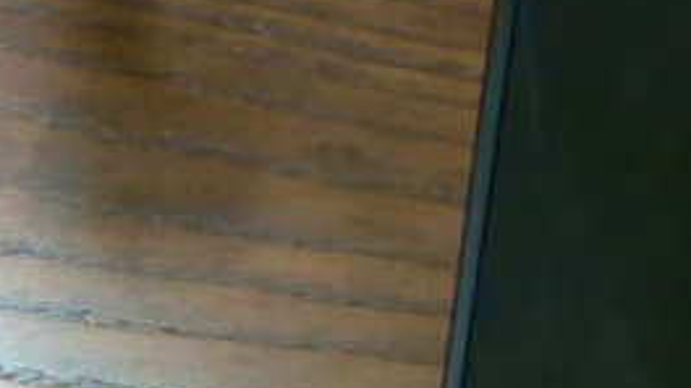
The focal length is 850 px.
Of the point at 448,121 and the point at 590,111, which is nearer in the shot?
the point at 590,111

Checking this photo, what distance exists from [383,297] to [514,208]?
0.103ft

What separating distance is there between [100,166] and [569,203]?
7.7 centimetres

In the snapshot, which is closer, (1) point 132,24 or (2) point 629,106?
(2) point 629,106

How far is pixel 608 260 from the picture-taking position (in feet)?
0.399

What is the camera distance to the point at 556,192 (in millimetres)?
137

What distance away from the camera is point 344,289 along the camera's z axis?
0.529 feet

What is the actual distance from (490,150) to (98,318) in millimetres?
77

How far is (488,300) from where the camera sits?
6.26 inches

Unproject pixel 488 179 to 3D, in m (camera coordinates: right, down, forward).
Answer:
(0.028, -0.003, 0.162)

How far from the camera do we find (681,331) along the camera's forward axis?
0.104m

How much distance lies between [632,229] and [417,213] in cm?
5.3

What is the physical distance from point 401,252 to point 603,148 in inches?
1.99

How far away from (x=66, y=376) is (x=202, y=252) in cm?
3.2

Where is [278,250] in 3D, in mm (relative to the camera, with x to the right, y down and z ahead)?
(-12, 10, 157)

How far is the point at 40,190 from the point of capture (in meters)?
0.145

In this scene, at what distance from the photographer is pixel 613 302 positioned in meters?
0.120

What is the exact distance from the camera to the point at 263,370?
0.527ft

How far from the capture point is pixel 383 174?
0.520 ft

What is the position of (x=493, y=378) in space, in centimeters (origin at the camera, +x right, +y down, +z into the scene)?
(2.8, 3.5, 15.6)
